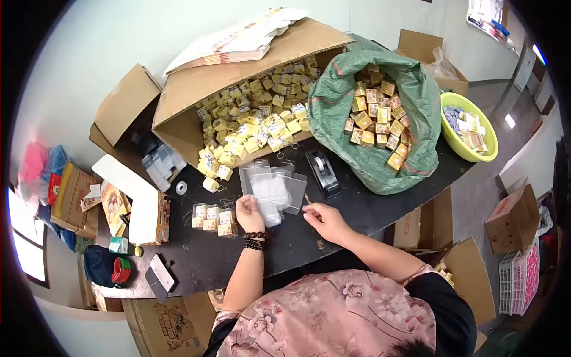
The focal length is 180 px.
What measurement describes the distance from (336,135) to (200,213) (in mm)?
530

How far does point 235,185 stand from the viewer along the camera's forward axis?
2.138 feet

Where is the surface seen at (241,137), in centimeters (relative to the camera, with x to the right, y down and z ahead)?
(-18.1, -16.7, 65.3)

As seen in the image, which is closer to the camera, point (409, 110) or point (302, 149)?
point (409, 110)

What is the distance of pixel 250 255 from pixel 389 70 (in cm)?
68.2

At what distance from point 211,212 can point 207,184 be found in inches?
4.67

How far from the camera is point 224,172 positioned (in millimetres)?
630

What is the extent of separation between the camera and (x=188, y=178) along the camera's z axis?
69.6 centimetres

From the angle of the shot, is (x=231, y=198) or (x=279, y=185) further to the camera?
(x=231, y=198)

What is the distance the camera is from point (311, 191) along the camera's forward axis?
58.2 centimetres

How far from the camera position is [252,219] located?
1.473 feet

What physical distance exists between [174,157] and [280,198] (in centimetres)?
55.3

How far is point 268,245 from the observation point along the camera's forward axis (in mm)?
530

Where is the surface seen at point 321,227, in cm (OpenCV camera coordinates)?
(7.3, 10.5, 40.9)

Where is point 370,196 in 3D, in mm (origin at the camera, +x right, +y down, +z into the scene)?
(257, 44, 542)

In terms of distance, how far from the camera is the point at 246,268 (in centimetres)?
39.1

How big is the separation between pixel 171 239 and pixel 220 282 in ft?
0.927

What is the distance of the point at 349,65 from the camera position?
38.5 cm

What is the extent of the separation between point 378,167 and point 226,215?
0.527 m

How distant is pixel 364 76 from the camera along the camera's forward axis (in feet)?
1.901
